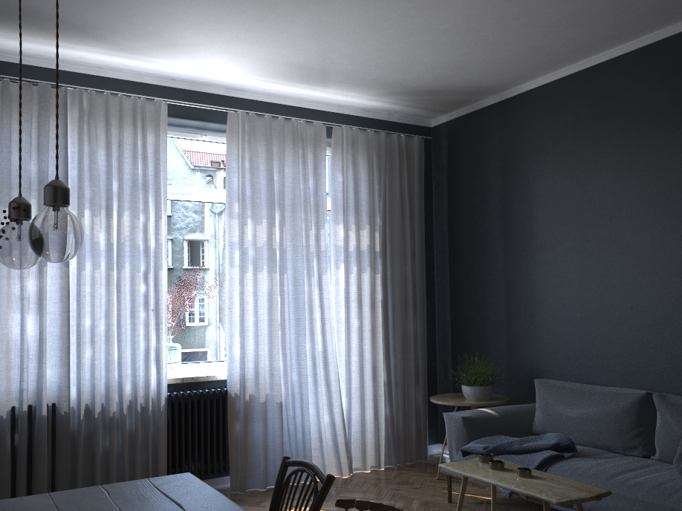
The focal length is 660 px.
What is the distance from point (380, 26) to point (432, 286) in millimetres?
2621

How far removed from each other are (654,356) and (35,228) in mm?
3863

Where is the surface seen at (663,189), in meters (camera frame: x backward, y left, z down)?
(-4.12, -1.99, -0.41)

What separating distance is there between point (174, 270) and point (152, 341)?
0.68 m

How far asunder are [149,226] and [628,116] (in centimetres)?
325

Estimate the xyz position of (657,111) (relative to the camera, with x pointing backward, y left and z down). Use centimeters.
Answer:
(-418, -198, -90)

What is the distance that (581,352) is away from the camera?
4.60 meters

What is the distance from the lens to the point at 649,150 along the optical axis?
4.21m

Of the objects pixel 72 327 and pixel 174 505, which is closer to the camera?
pixel 174 505

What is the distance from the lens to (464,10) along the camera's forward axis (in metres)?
3.81

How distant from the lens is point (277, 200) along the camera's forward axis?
502 cm

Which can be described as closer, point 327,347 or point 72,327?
point 72,327

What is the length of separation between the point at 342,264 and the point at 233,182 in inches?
42.9

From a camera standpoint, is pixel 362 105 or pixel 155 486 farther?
pixel 362 105

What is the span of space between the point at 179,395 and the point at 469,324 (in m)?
2.47

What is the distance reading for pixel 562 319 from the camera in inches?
187

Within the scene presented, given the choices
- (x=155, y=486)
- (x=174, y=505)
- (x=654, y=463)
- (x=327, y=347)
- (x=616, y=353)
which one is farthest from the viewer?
(x=327, y=347)

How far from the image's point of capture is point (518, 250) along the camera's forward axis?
5.13 m

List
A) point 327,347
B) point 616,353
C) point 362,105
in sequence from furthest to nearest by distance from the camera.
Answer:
1. point 362,105
2. point 327,347
3. point 616,353

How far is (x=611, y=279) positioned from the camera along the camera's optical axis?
174 inches

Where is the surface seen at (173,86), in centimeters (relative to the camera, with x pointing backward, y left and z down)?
(-483, 122, -123)

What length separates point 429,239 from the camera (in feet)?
19.6

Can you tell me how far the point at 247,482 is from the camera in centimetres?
472
